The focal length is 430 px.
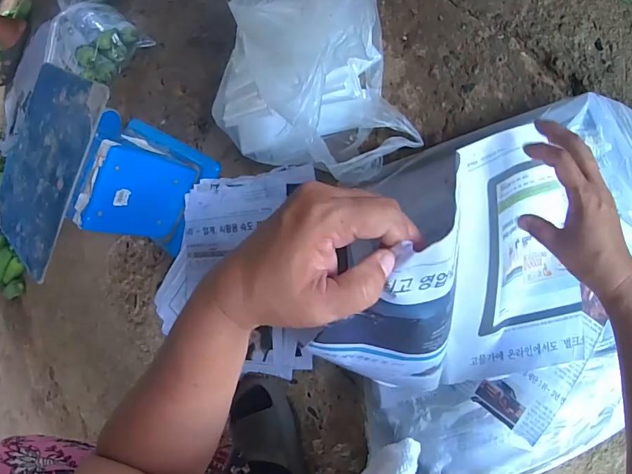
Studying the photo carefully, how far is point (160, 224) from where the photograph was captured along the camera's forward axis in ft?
2.305

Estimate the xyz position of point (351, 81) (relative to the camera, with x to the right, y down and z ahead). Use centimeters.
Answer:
(6.1, -21.8, 58.3)

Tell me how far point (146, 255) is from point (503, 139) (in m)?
0.672

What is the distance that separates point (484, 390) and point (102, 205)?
23.05 inches

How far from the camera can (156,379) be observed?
0.275m

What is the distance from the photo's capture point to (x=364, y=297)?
0.220 metres

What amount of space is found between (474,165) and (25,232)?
1.975 ft

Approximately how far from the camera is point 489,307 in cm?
44.4

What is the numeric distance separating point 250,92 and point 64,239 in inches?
23.94

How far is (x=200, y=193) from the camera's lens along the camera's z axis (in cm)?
71.6

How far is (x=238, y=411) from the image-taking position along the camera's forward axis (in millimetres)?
631

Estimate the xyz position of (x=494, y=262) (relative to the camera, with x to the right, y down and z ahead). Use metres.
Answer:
(0.193, 0.025, 0.425)

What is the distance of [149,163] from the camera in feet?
2.041

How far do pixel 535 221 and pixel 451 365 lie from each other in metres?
0.201

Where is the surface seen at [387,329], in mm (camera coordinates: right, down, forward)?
(57, 68, 319)

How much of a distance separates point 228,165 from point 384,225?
53.8cm

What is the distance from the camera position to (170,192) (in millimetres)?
684

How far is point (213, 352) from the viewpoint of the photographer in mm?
256
